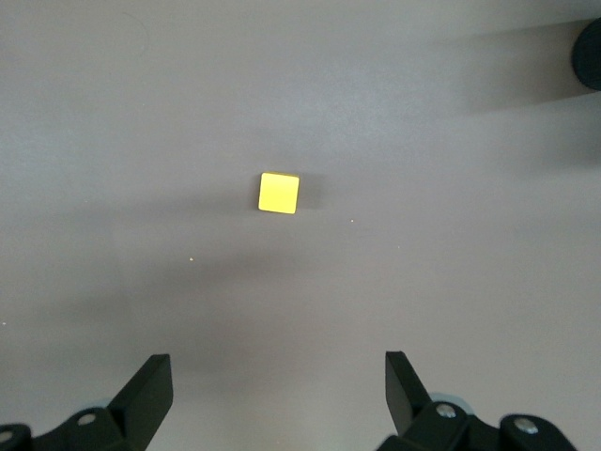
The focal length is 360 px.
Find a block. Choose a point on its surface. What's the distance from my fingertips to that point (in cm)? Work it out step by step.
Where the fingertips would meet: pixel (278, 359), depth ≈ 16.4 cm
Block: pixel (279, 192), depth ≈ 47.8 cm
Ahead = object depth − fingertip depth = 47.8 − 16.4 = 31.4 cm
Right of the fingertips ≈ -2.0 cm
Down from the fingertips ≈ -10.5 cm
Distance = √(ahead² + right² + down²) = √(31.4² + (-2.0)² + (-10.5)²) = 33.2 cm
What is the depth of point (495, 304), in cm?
56.4
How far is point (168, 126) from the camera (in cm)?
50.1
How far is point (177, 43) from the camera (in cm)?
47.8
